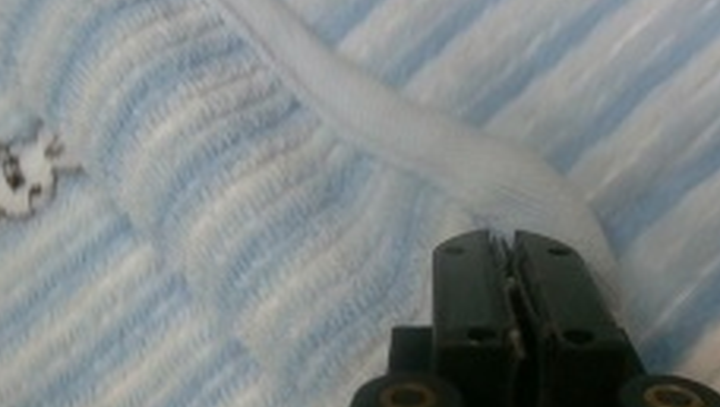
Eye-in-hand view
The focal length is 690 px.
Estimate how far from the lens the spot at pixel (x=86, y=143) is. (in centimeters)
About 14.1 centimeters.

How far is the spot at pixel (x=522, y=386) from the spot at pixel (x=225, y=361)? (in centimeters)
About 4.9 centimeters.

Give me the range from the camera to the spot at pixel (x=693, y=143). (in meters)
About 0.131 meters.

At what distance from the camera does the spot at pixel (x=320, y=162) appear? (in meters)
About 0.129 meters.

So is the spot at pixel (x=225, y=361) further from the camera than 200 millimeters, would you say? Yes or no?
No.

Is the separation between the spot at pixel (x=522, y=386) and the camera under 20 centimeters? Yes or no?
Yes.

